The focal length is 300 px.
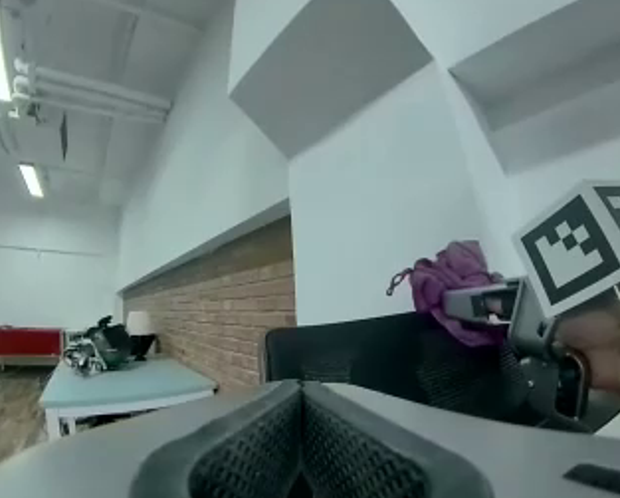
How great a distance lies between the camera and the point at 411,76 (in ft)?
1.45

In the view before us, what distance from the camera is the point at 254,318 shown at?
1163mm

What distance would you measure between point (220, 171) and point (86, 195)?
13.267 ft

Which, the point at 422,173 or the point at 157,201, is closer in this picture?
the point at 422,173

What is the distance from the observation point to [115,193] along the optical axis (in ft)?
12.82

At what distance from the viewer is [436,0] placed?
1.363 ft

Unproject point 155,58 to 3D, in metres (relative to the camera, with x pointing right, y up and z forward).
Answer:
(-1.237, 1.533, 1.971)

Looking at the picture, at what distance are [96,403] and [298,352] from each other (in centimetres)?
131.0

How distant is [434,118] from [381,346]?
1.143 feet

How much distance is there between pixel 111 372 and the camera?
1.50m

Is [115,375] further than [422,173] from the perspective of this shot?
Yes

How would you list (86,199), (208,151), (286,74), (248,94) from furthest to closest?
(86,199)
(208,151)
(248,94)
(286,74)

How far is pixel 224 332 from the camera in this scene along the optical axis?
4.476 feet

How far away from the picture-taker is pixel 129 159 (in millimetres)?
3220

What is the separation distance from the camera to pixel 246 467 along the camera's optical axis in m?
0.08

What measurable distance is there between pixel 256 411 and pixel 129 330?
2322mm

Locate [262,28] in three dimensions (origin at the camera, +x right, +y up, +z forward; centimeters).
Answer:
(-9.6, 46.1, 53.1)
